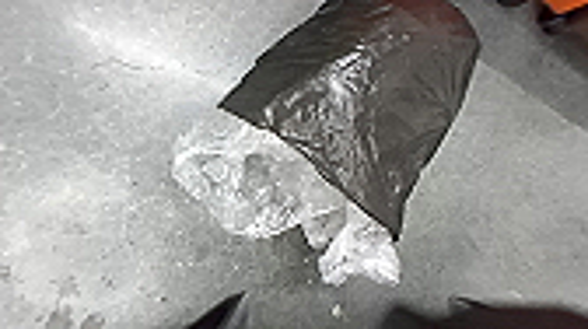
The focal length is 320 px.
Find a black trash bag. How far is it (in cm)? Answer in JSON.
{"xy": [355, 89], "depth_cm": 33.9}
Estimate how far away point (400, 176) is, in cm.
39.0
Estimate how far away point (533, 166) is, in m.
0.827
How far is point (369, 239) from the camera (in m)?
0.388
